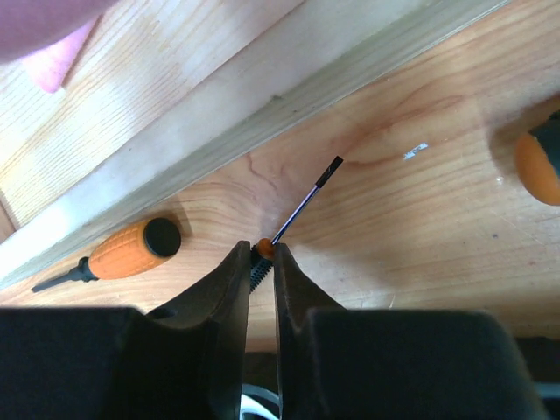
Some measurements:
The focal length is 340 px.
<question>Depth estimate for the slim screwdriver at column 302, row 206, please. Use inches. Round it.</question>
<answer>6 inches.</answer>
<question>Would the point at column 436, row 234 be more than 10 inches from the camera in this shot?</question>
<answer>Nope.</answer>
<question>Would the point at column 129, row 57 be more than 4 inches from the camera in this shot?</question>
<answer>Yep.</answer>
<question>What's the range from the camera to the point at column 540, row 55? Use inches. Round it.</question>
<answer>4 inches.</answer>
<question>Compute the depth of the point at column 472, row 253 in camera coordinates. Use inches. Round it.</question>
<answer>5 inches.</answer>
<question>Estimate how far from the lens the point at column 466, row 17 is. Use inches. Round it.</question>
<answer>4 inches.</answer>
